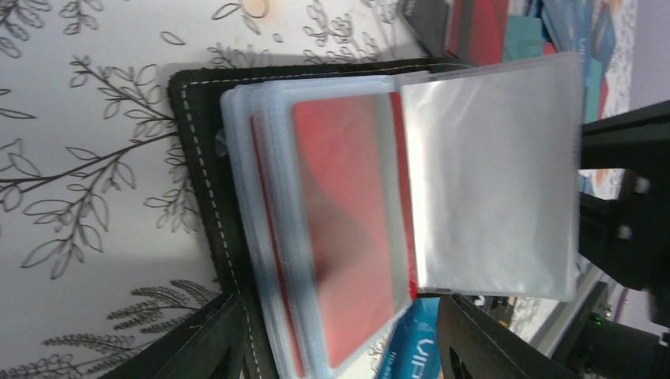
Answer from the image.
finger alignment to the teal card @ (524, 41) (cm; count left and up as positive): [-11.7, 6.5]
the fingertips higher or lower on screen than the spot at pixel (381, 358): higher
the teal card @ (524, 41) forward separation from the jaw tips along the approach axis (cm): 16.7
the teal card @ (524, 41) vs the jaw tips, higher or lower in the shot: higher
